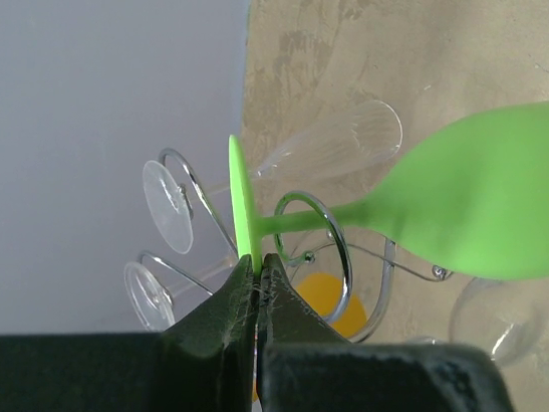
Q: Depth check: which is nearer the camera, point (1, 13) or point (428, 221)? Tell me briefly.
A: Closer: point (428, 221)
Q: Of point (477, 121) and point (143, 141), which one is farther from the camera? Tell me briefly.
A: My answer is point (143, 141).
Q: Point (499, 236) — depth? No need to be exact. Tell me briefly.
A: 146 mm.
